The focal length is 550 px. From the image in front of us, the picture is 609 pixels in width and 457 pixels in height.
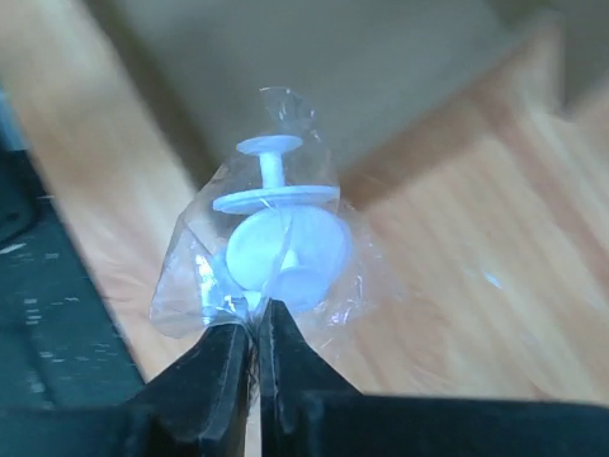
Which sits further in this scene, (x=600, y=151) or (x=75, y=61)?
(x=75, y=61)

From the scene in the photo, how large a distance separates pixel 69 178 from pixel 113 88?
0.067 meters

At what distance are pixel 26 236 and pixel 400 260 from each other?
24.3cm

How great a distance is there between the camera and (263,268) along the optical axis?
151 mm

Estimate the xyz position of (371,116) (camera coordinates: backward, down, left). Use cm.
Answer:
(-33.9, -6.8, -3.9)

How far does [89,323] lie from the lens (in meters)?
0.339

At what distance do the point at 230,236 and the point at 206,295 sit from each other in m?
0.019

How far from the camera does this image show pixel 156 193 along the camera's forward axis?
346mm

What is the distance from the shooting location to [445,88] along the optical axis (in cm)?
33.6

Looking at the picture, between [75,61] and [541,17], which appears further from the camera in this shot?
[75,61]

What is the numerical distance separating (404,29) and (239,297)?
0.831 feet

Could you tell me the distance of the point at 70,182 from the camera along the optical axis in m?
0.352

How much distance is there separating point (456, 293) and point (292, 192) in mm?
199

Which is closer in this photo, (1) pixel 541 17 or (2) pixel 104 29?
(1) pixel 541 17

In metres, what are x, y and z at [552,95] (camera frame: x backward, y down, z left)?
(-0.330, -0.076, -0.142)

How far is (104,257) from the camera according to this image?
344mm

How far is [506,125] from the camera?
13.03 inches

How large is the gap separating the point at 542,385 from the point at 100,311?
0.877 feet

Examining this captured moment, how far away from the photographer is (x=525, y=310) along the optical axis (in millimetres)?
319

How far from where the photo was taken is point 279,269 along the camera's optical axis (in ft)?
0.501

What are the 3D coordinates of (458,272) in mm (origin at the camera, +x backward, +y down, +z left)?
(-325, 26, -88)
